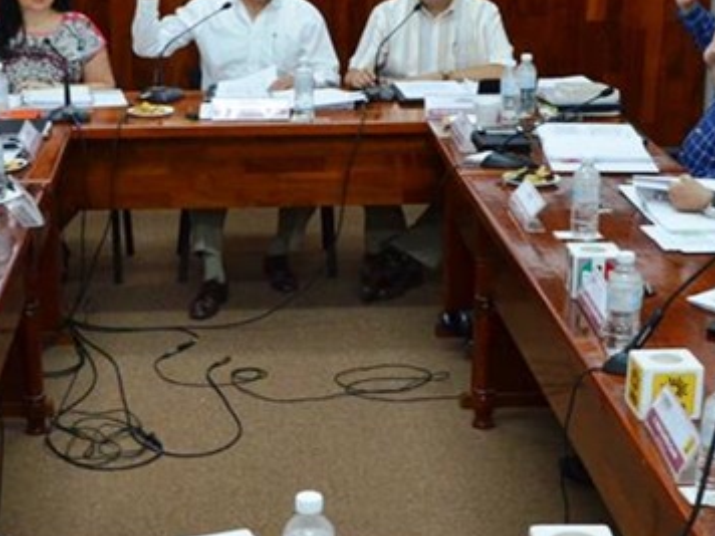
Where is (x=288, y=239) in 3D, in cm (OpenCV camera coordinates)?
(-23, -9, 491)

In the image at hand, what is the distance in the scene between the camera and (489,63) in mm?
4992

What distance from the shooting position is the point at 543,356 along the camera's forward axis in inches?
123

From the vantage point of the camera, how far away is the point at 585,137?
3.95 meters

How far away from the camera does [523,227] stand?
11.0ft

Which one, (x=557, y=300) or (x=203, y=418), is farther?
(x=203, y=418)

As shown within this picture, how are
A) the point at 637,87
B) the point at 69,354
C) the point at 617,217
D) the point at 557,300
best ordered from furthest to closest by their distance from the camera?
the point at 637,87 → the point at 69,354 → the point at 617,217 → the point at 557,300

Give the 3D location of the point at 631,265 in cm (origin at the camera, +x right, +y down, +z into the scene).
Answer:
(48, 0, 268)

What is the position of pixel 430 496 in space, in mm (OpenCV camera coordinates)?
(166, 527, 3470)

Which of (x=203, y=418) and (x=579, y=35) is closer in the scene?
(x=203, y=418)

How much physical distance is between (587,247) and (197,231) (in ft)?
6.85

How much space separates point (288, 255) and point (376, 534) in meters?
1.92

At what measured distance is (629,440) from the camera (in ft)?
7.49

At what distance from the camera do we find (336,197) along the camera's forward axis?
441 centimetres

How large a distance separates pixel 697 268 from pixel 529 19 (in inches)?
122

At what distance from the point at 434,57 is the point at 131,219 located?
4.27ft

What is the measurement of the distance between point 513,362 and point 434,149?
2.54 feet

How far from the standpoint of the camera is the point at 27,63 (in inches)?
189

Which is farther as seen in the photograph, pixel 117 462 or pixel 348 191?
pixel 348 191

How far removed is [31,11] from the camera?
4770mm

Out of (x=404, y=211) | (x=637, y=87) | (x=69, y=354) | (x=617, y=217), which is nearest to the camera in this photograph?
(x=617, y=217)

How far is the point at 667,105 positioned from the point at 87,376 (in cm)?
298

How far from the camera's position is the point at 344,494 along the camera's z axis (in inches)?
136
